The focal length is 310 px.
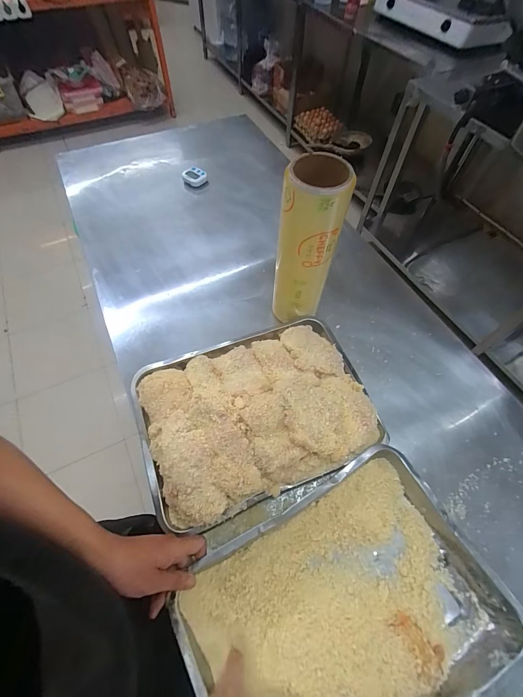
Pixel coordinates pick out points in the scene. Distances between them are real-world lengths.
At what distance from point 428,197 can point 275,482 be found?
2.238m

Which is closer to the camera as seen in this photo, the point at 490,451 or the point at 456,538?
the point at 456,538

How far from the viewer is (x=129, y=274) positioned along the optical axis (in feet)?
2.456

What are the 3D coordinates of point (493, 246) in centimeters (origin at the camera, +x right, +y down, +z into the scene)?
(144.7, -64.0, 191.5)

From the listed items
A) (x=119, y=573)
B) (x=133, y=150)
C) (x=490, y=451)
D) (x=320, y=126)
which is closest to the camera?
(x=119, y=573)

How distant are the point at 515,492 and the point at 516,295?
127.7 centimetres

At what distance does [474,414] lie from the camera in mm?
572

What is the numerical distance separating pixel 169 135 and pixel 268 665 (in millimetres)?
1323

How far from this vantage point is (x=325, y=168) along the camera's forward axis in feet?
1.443

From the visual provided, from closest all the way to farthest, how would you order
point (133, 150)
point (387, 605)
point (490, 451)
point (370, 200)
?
point (387, 605), point (490, 451), point (133, 150), point (370, 200)

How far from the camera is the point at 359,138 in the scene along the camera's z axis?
2.338 metres

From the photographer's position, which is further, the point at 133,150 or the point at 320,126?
the point at 320,126

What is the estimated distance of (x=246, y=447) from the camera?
0.445 meters

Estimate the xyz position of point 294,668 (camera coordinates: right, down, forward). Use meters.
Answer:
(0.040, 0.385, 0.370)

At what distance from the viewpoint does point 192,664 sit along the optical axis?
35.3cm

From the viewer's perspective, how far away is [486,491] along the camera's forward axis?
0.506 meters

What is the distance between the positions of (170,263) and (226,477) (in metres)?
0.557

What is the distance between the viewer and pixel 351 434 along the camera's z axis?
47.3 centimetres

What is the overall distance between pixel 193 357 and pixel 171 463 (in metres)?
0.191

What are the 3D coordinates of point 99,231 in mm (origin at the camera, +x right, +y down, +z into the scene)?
(-426, -309, 807)

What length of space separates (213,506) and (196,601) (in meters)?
0.113

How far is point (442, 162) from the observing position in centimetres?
175.1

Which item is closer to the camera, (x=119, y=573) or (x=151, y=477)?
(x=119, y=573)
